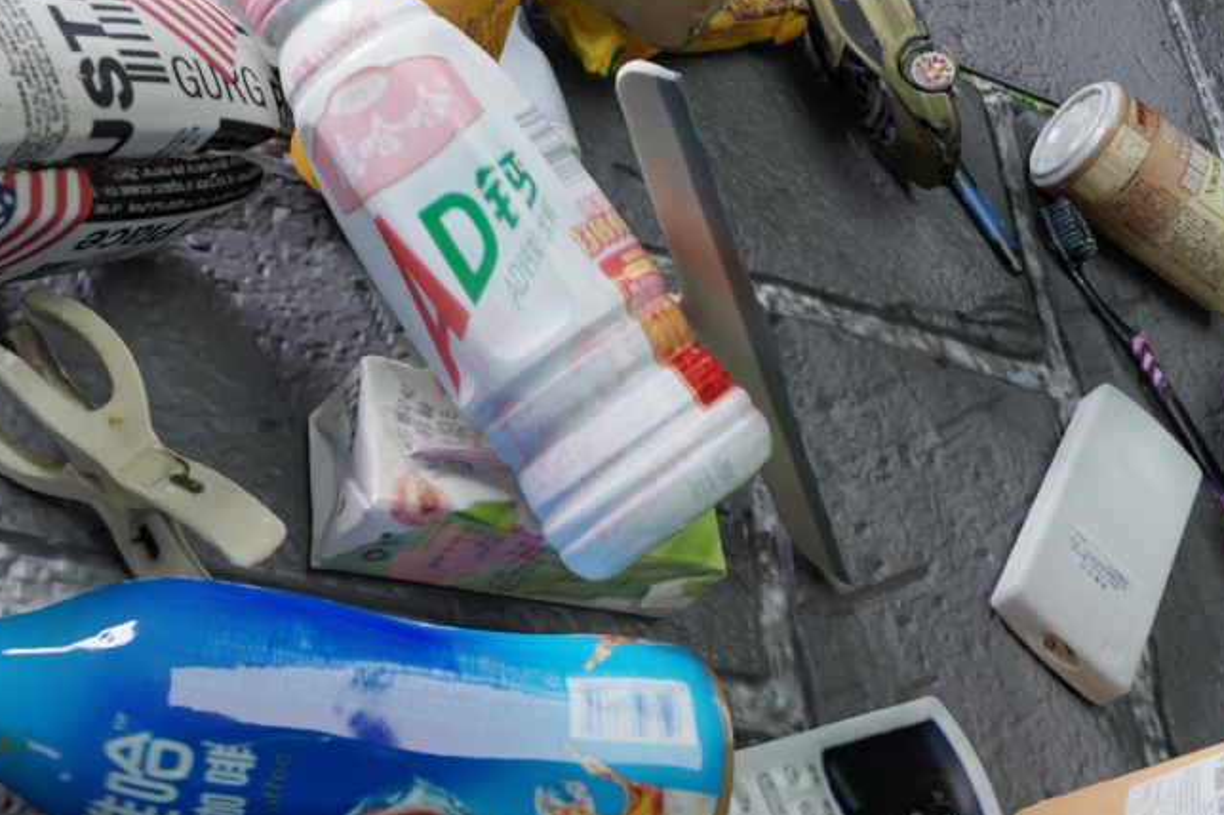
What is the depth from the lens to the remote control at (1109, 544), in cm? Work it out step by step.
Opposite edges: (1159, 422), (1048, 667)
Real size parallel to the image plane: about 10.3 cm
Apparent size = sqrt((1159 - 1048)^2 + (667 - 422)^2) = 269 px
Focal length: about 1750 px
Distance from the camera = focal length * real size / apparent size = 1750 * 10.3 / 269 = 67.0 cm
